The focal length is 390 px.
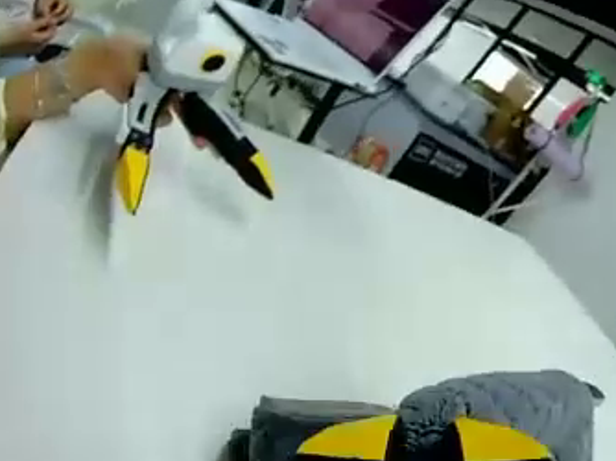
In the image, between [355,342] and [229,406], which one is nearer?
[229,406]

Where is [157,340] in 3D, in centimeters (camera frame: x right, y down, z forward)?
(-10.8, 7.3, 25.1)

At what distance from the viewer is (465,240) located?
733 mm

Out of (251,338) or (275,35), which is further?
(275,35)

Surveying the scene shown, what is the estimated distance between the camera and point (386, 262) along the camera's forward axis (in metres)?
0.500

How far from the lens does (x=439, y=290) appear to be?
512mm

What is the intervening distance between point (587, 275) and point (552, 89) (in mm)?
2200

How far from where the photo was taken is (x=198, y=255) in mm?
337

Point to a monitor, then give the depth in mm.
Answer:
(379, 11), 716 mm

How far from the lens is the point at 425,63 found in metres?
2.354

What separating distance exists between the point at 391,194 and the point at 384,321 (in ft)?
1.210

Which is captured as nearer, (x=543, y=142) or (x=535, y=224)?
(x=543, y=142)

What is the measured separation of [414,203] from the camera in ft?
2.418

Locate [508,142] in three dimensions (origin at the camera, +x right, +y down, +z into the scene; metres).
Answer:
(1.433, -0.664, 2.539)

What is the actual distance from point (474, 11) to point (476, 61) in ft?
2.977

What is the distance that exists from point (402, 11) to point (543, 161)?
195.3cm

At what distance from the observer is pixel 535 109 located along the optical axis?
3385 mm

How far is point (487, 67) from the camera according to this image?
403.4cm
